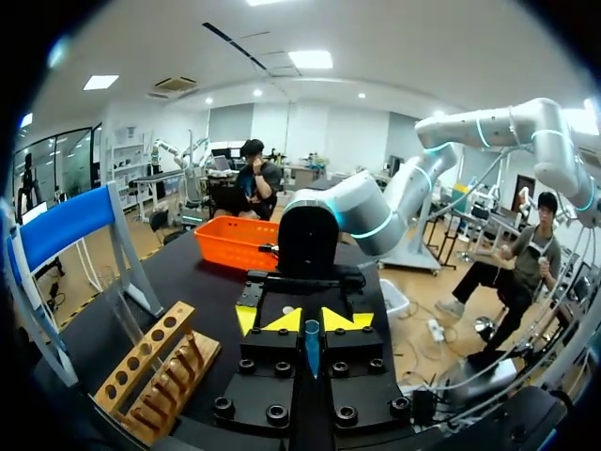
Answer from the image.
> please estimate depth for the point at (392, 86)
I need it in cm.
265.7 cm
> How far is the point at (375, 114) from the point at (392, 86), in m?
1.642 m
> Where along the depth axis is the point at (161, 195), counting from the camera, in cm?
388.9 cm
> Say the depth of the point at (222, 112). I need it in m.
4.766 m
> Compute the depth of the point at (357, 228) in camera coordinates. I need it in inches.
14.3 in
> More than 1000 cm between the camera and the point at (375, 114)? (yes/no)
no
